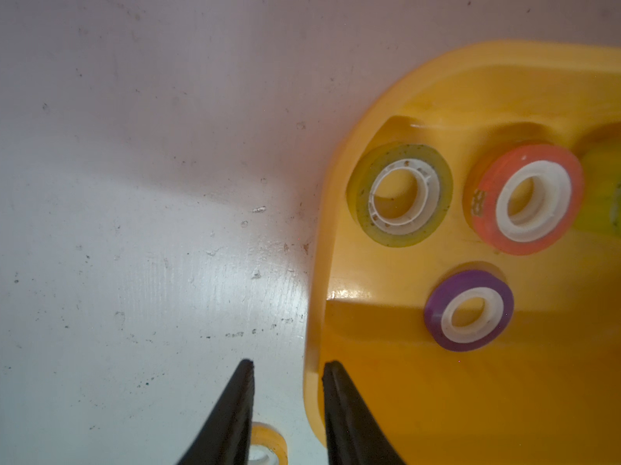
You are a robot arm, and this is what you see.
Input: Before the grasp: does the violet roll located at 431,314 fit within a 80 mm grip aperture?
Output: Yes.
